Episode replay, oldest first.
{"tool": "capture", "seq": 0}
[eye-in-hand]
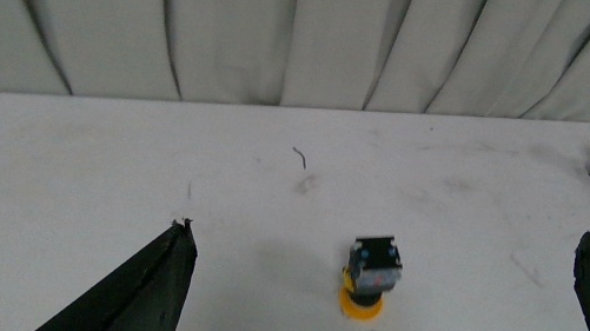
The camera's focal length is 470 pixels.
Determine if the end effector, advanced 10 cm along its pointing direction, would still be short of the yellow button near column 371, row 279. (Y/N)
Y

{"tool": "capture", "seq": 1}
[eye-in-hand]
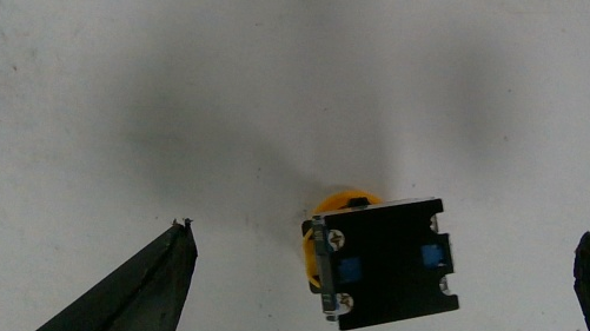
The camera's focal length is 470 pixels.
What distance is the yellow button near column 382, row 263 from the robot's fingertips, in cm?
From the end effector fingertips to the yellow button near column 382, row 263 it is 2.4 cm.

